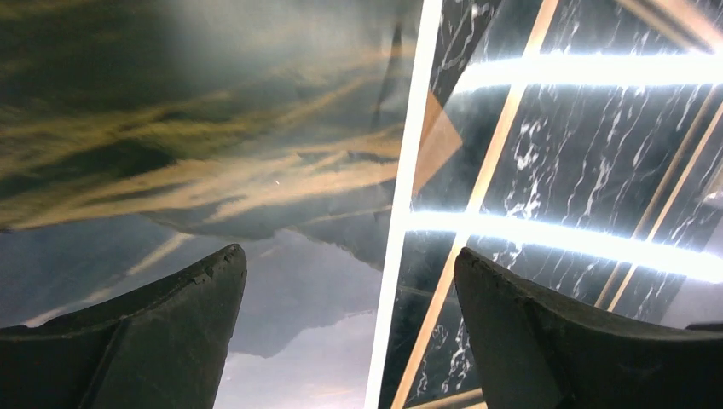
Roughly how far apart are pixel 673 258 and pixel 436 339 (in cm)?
47.0

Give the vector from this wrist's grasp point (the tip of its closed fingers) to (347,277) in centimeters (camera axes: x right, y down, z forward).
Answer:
(-0.3, 3.3, 11.8)

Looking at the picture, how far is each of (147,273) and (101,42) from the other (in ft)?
0.378

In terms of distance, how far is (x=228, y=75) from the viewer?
179 millimetres

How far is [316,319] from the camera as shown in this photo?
0.890 feet

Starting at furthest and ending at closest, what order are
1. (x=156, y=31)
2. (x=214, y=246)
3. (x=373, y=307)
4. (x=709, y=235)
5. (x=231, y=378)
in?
(x=709, y=235), (x=373, y=307), (x=231, y=378), (x=214, y=246), (x=156, y=31)

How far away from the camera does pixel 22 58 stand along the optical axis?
0.144 m

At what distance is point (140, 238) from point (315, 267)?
0.107 meters

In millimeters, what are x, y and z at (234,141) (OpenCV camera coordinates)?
(-63, -35, 192)

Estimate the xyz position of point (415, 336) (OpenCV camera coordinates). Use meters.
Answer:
(0.055, 0.118, 0.335)

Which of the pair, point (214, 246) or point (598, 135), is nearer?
point (214, 246)

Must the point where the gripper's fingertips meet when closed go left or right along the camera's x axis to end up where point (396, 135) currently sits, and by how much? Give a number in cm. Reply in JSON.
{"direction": "right", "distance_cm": 2.9}

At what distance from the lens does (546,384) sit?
7.8 centimetres

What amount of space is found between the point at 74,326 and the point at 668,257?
0.722m

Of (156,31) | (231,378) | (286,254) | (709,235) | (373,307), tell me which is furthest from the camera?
(709,235)

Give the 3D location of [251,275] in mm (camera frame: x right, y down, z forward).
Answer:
(-64, 42, 229)

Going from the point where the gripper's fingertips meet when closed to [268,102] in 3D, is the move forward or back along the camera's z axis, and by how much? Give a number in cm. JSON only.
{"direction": "forward", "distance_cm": 4.3}

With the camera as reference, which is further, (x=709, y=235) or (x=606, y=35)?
(x=709, y=235)

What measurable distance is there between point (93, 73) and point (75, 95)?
12mm

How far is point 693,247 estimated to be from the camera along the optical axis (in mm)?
586

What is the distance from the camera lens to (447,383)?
0.399 metres

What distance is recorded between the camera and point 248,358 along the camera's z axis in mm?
255

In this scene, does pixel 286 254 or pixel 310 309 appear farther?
pixel 310 309

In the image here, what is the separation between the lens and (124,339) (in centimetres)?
7.0

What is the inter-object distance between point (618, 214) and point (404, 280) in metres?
0.300

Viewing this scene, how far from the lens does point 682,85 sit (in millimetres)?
380

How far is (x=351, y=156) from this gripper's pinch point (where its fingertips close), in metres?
0.092
